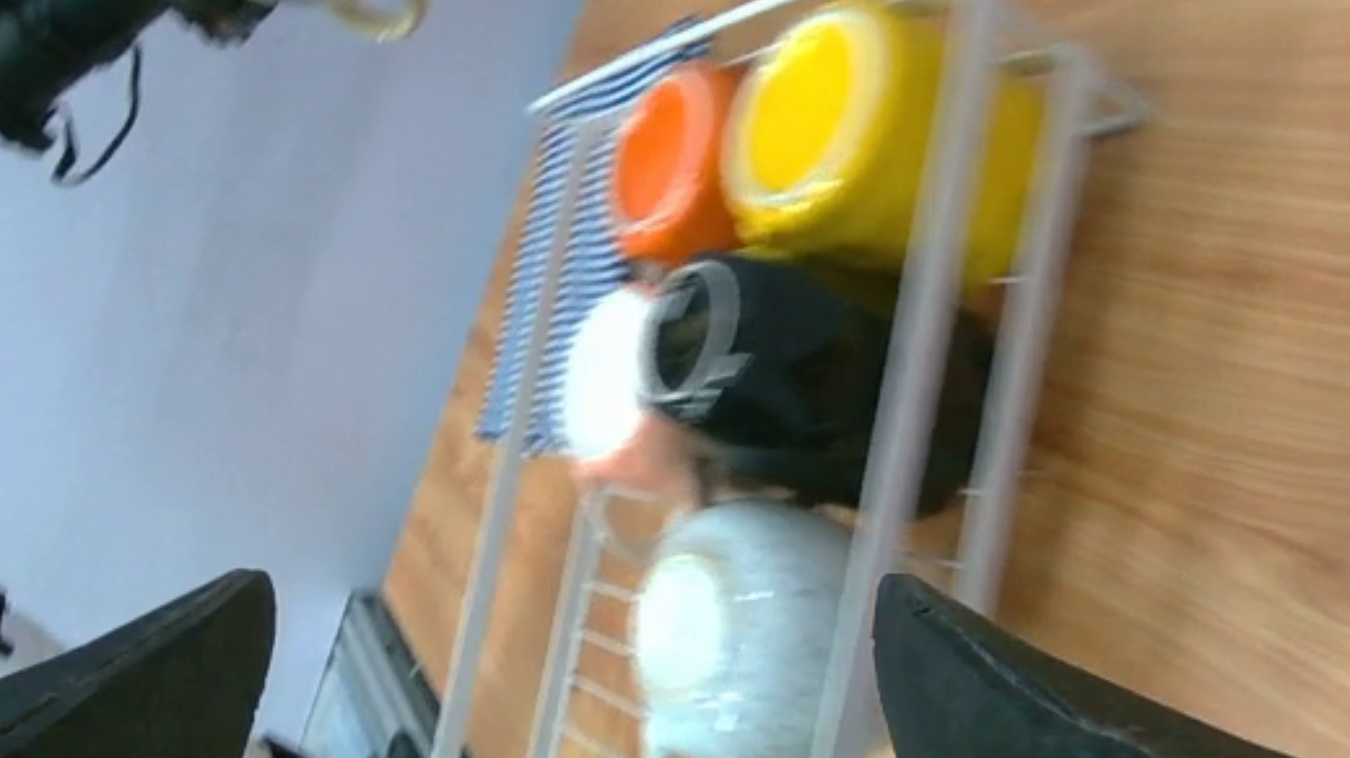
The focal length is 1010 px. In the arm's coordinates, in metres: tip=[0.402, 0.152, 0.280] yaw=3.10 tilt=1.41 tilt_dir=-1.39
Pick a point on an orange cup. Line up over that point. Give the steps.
Orange cup: at (668, 211)
Where the gripper would land: (1319, 753)
Error right in the image ≈ -0.128 m
Error up in the image ≈ 0.213 m
Image right, in the arm's axes = (cos(yaw), sin(yaw)) = (cos(3.10), sin(3.10)) = (-0.999, 0.042)
Image up, in the arm's axes = (-sin(yaw), cos(yaw)) = (-0.042, -0.999)
Move = error right · image right + error up · image up = -0.128 · (-0.999, 0.042) + 0.213 · (-0.042, -0.999) = (0.119, -0.218) m
Goal = tip + move = (0.402, 0.152) + (0.119, -0.218) = (0.521, -0.066) m
Length of the move = √(0.119² + (-0.218)²) = 0.248 m
Lined up before the move (within 0.02 m)? 0.248 ≥ 0.02, so no
